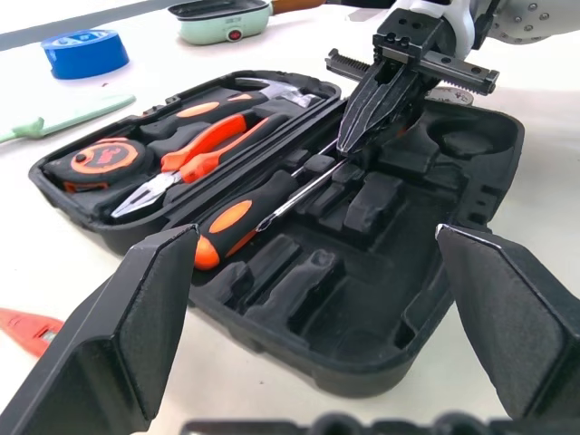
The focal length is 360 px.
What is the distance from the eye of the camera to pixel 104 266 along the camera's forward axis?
212 mm

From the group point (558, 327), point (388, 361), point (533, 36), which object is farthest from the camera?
point (533, 36)

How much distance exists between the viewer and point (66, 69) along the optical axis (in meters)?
0.518

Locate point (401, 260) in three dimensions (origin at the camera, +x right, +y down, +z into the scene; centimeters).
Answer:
(5.8, 2.1, 18.5)

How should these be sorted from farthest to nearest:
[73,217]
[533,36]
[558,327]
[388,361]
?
[533,36], [73,217], [388,361], [558,327]

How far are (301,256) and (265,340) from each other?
61 mm

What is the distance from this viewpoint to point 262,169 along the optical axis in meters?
0.238

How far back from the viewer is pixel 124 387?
0.206 feet

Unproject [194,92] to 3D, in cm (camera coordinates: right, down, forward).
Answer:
(-9.3, -12.5, 35.2)

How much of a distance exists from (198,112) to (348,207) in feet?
0.573

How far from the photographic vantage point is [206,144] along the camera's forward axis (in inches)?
10.52

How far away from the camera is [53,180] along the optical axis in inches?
9.75

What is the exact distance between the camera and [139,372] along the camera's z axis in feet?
0.210

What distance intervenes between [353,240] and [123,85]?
434 millimetres

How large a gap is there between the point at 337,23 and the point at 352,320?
668mm

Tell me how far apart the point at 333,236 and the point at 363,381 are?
0.089 metres

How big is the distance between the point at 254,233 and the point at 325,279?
0.175ft

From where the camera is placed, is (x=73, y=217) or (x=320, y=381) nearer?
(x=320, y=381)

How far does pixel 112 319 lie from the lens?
0.060 m

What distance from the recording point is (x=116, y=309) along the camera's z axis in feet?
0.205

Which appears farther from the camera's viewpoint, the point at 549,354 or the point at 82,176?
the point at 82,176

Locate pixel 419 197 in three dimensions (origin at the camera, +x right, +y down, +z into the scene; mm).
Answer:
(81, -14, 224)

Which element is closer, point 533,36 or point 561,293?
point 561,293
